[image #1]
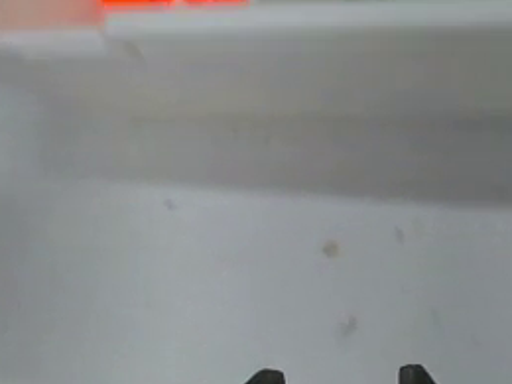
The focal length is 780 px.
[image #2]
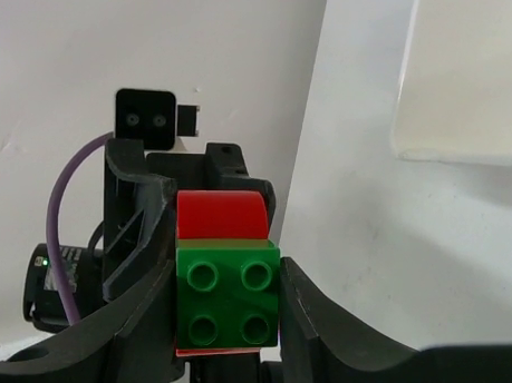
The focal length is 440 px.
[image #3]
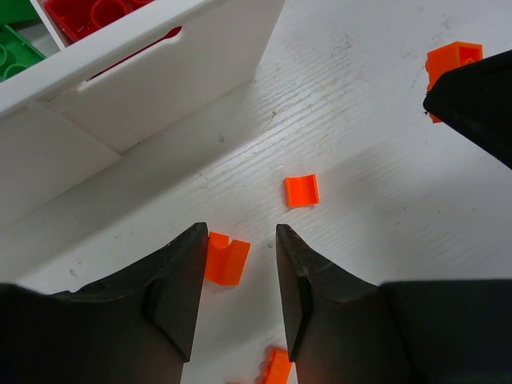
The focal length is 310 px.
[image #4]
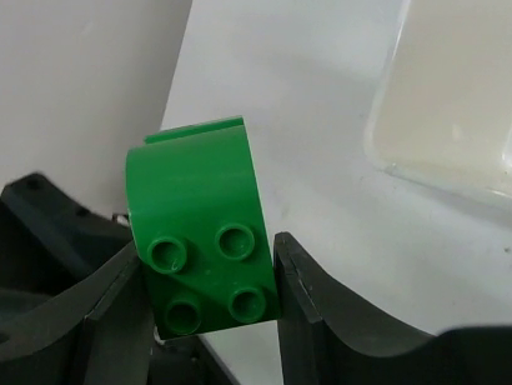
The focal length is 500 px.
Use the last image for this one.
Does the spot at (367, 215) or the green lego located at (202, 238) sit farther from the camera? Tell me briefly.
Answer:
The spot at (367, 215), it's more distant.
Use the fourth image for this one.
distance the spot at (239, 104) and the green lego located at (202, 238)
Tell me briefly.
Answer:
Straight line: 37.5 cm.
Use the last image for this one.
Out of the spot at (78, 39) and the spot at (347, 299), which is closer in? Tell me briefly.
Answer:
Closer: the spot at (347, 299)
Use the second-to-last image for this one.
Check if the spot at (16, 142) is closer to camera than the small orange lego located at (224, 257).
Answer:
yes
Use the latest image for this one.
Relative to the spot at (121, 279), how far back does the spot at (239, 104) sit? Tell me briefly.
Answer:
Depth difference is 38.2 cm.
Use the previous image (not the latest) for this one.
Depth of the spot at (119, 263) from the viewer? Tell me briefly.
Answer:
The spot at (119, 263) sits about 16.2 cm away.
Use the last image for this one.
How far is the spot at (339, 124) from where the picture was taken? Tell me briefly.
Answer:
Depth: 37.1 cm.
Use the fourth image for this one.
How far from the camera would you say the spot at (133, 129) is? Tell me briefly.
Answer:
69.1 cm.
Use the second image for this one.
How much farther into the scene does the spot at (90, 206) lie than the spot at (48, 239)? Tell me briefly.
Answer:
Roughly 39.9 cm.
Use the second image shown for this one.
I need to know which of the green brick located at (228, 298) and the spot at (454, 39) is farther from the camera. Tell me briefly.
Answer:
the spot at (454, 39)
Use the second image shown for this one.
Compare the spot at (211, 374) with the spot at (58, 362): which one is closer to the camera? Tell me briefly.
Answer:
The spot at (58, 362) sits closer.
